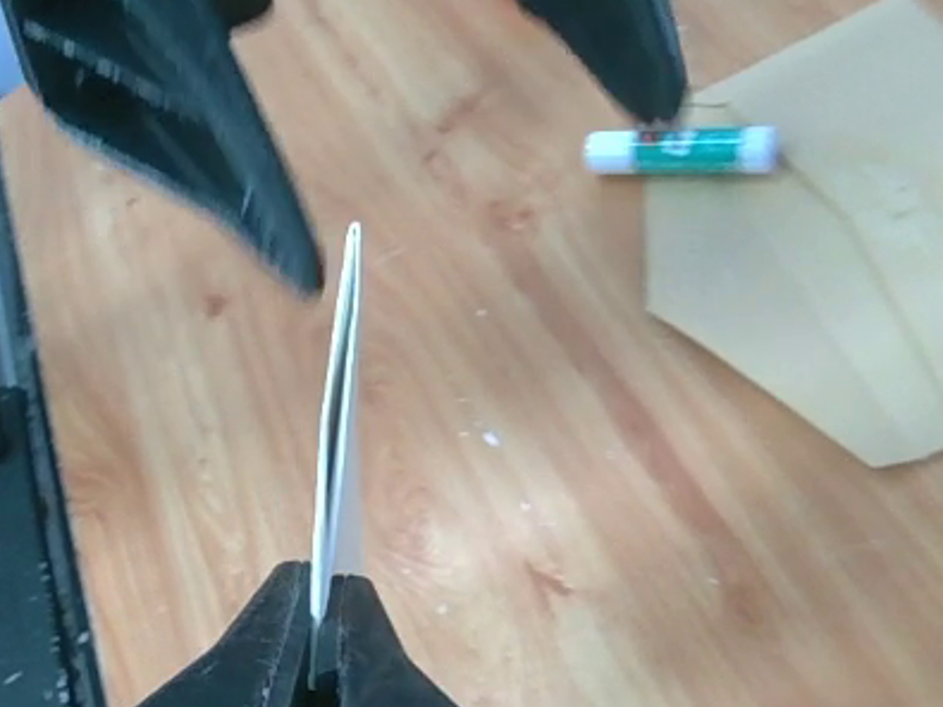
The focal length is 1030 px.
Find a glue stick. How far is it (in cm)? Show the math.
Pixel: (631, 151)
Opposite edges: (586, 149), (777, 149)
Span in pixels = 777 - 586 = 191 px
Physical span ≈ 8.4 cm
Distance from the camera = focal length × physical span / span in pixels = 1030 × 8.4 / 191 = 45.3 cm
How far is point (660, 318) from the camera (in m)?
0.438
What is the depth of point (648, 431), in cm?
41.7
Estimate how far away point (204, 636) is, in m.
0.465
